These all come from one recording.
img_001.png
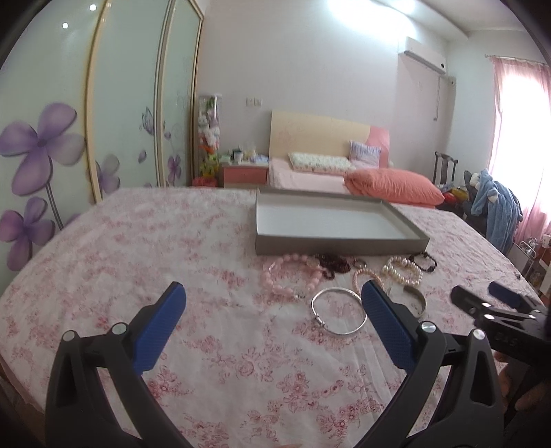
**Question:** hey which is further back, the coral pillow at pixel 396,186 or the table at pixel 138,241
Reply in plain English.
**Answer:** The more distant is the coral pillow.

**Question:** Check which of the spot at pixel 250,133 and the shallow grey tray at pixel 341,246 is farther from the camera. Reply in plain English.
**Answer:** the spot at pixel 250,133

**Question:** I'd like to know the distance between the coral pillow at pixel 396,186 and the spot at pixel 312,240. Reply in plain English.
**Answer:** They're about 49.7 inches apart.

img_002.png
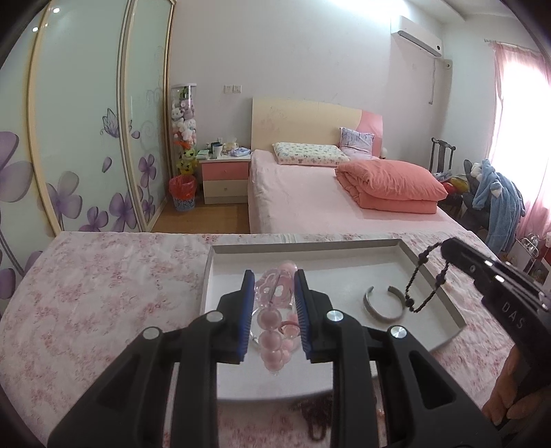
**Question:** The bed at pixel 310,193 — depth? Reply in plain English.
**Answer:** Depth: 51.6 inches.

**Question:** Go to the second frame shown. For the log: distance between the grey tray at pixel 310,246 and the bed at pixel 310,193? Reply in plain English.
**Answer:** Around 40.7 inches.

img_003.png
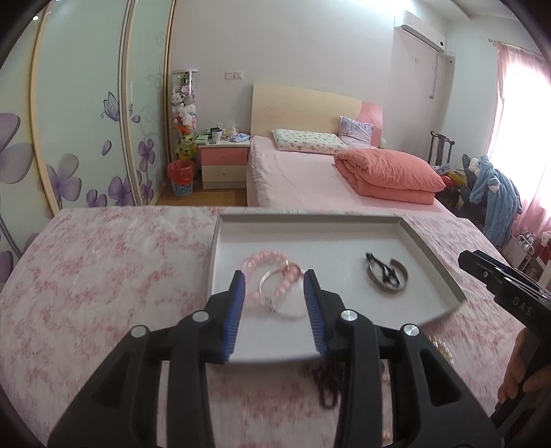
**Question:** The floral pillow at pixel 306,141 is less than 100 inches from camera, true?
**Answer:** yep

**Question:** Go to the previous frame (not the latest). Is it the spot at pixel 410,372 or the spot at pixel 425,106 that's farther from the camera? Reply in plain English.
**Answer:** That's the spot at pixel 425,106.

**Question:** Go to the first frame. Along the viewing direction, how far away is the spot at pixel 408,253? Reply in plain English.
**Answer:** 13.2 inches, roughly.

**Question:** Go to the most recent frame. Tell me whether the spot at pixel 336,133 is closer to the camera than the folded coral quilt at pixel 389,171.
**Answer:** nope

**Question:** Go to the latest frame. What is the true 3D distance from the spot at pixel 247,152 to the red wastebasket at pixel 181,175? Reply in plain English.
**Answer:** I'd say 25.0 inches.

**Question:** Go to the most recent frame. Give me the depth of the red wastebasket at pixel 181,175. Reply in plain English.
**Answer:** Roughly 68.3 inches from the viewpoint.

